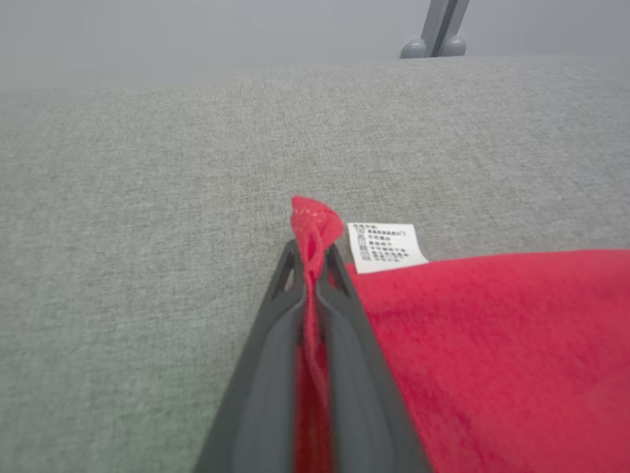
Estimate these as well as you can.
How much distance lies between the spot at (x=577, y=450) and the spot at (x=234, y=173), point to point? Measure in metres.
~0.15 metres
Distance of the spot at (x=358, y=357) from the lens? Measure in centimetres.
~7 centimetres
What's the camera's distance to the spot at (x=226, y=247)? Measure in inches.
~5 inches
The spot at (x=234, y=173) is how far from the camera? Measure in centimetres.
~15 centimetres
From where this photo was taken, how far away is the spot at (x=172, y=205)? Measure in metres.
~0.14 metres
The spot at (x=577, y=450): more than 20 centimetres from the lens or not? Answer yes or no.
No
